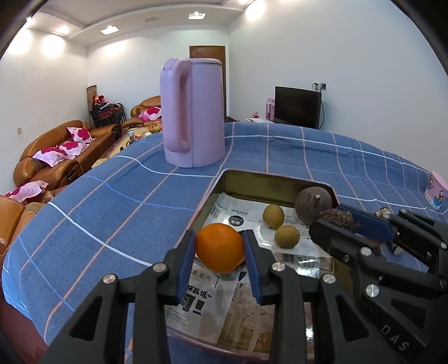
- nearer the camera, the tall lilac kettle at (193,112) or the metal tray at (269,183): The metal tray
- 3D distance between the blue checked tablecloth at (112,202) and the metal tray at (269,183): 0.232 m
- range the round dark purple fruit at (314,200) to the tall lilac kettle at (193,112): 0.239 m
- point (147,83) depth estimate: 3.146 m
